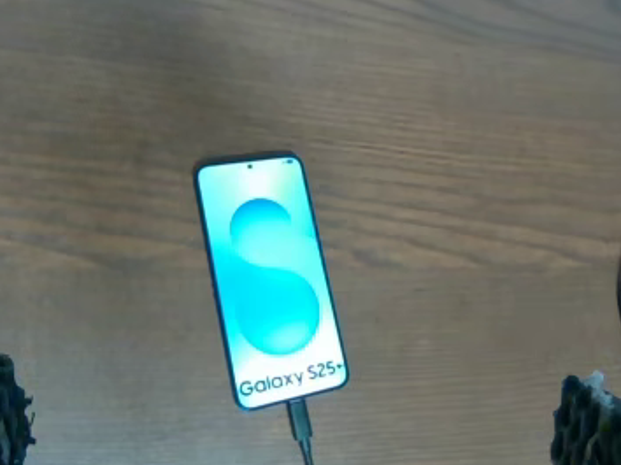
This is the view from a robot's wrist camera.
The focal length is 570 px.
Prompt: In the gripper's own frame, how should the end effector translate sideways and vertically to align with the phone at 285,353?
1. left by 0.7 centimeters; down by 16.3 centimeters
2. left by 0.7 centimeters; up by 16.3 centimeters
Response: 1

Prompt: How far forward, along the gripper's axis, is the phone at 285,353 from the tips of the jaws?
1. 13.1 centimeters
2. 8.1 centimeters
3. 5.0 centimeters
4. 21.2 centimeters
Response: 4

